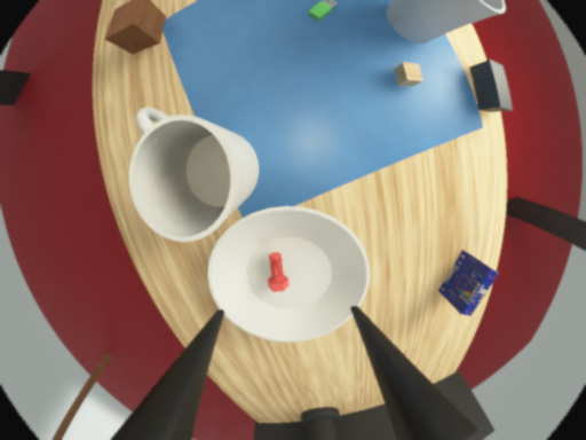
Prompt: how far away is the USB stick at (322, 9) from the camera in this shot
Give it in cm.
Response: 12.9 centimetres from the camera.

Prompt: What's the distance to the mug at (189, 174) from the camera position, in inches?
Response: Roughly 7.0 inches.

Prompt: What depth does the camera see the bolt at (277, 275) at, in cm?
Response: Close to 19.4 centimetres.

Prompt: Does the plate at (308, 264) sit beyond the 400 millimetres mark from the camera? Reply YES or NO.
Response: NO

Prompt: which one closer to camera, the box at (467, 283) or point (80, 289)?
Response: It looks like the box at (467, 283) is nearer.

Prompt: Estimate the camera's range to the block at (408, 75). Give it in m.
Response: It's roughly 0.140 metres from the lens.

